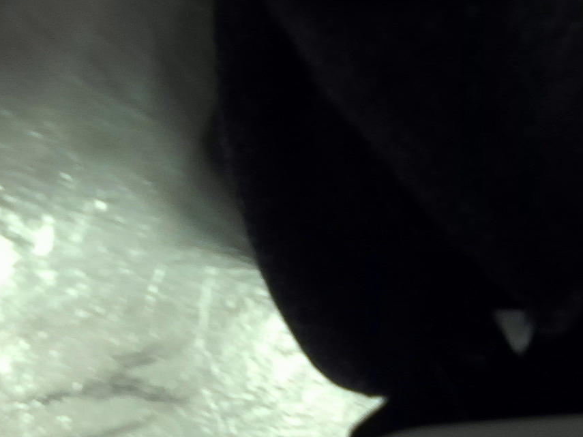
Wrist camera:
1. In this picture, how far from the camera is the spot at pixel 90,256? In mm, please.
138mm
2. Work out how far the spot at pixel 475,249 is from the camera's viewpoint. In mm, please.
111mm
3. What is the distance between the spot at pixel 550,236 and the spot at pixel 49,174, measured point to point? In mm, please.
80mm
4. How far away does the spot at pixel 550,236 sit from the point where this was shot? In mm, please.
108mm
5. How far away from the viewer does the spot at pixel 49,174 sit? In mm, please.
125mm
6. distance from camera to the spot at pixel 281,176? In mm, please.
125mm
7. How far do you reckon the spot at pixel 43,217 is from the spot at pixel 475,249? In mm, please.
72mm
